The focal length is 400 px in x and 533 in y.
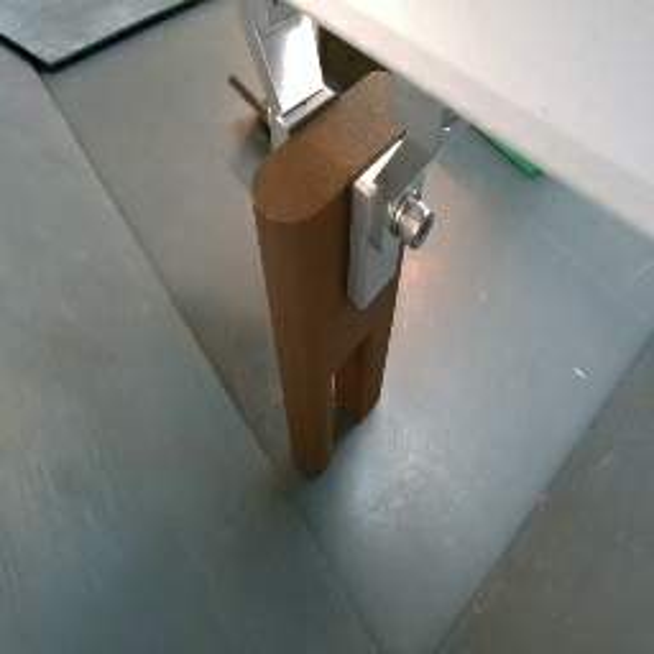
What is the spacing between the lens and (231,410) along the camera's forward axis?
0.768 feet

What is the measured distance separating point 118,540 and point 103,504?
0.51 inches

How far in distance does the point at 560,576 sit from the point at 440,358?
112 mm

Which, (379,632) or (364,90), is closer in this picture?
(364,90)

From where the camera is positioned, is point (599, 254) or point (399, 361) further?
point (599, 254)

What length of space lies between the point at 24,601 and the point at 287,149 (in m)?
0.131

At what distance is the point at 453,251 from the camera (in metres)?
0.302

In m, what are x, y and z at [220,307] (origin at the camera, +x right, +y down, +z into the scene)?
(-0.069, -0.010, 0.280)

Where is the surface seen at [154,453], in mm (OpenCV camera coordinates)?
(-76, 44, 182)

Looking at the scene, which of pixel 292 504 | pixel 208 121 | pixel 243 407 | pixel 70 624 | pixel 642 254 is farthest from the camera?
pixel 208 121

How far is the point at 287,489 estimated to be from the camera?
0.229 m

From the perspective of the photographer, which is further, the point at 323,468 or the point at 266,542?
the point at 323,468

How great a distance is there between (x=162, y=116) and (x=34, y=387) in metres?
0.265

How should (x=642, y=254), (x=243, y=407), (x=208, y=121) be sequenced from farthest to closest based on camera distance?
(x=208, y=121) > (x=642, y=254) > (x=243, y=407)

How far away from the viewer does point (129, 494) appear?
0.162 m

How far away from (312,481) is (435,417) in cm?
8.1

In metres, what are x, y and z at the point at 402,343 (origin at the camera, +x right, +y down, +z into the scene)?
(0.056, 0.008, 0.268)

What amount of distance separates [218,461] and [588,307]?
10.31 inches

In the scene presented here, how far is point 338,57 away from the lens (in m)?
0.365

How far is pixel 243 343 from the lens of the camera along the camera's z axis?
0.268 meters

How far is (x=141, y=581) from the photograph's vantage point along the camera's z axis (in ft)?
0.471

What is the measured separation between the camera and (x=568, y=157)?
6.5cm

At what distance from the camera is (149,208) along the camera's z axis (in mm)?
321
